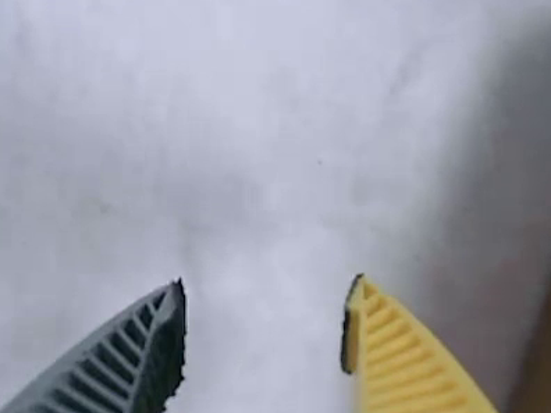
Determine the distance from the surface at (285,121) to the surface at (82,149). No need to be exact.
50mm
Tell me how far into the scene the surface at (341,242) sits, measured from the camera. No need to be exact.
155mm
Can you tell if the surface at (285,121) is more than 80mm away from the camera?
yes
